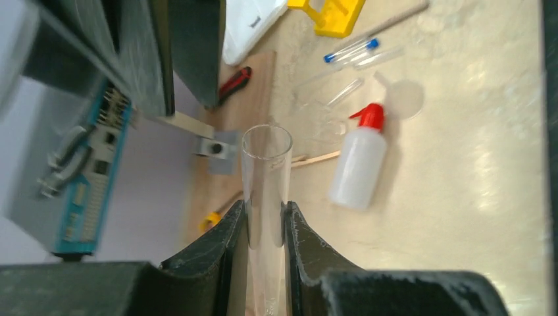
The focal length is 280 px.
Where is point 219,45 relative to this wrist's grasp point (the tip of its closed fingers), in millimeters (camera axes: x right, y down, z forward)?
(-40, -110, 64)

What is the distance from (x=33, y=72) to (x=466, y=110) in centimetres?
49.0

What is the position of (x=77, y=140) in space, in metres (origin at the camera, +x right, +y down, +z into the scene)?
(-0.228, -0.021, 0.314)

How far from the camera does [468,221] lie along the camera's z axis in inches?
13.05

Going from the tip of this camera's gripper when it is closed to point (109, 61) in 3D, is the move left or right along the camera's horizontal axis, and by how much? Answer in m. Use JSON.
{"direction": "left", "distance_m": 0.076}

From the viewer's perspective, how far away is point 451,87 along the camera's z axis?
14.51 inches

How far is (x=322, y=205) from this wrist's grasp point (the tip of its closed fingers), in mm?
327

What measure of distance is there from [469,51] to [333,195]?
25.5cm

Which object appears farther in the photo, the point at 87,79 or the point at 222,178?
the point at 222,178

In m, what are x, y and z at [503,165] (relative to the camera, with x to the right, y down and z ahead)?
(0.250, 0.007, 0.319)

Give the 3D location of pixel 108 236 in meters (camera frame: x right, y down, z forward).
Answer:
(-0.368, 0.163, 0.593)

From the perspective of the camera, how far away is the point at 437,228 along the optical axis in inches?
13.79

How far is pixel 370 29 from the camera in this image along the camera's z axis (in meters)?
0.451

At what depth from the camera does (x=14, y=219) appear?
1.369 ft

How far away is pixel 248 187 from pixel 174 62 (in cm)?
15.1

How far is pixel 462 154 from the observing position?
0.347 meters

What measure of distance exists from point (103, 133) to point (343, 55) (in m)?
0.381

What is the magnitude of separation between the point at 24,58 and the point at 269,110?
0.383m

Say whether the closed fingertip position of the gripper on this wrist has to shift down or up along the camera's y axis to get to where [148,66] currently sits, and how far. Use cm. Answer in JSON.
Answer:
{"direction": "up", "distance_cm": 6.8}

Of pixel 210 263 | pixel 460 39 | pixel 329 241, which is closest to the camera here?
pixel 210 263

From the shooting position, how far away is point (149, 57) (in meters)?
0.132

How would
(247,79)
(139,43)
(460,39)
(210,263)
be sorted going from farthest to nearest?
1. (247,79)
2. (460,39)
3. (139,43)
4. (210,263)

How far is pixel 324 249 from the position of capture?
0.265 ft

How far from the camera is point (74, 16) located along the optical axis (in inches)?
5.09

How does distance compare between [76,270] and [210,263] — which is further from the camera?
[210,263]

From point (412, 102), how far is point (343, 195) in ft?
0.537

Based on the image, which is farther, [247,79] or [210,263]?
[247,79]
